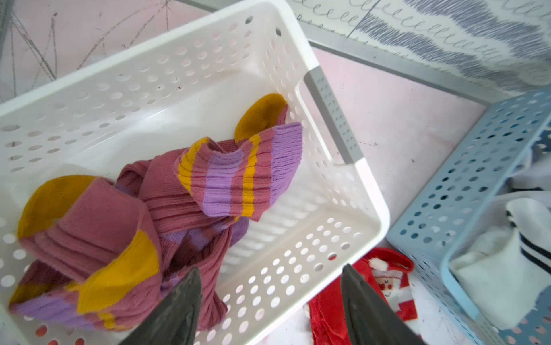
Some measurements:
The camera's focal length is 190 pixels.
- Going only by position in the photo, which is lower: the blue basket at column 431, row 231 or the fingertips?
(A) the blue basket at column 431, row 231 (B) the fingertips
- (B)
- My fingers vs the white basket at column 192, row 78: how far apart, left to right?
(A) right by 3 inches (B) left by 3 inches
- (B)
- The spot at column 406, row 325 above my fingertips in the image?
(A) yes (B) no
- (B)
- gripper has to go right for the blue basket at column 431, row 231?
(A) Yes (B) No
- (A)
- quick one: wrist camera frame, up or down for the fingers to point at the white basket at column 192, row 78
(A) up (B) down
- (A)
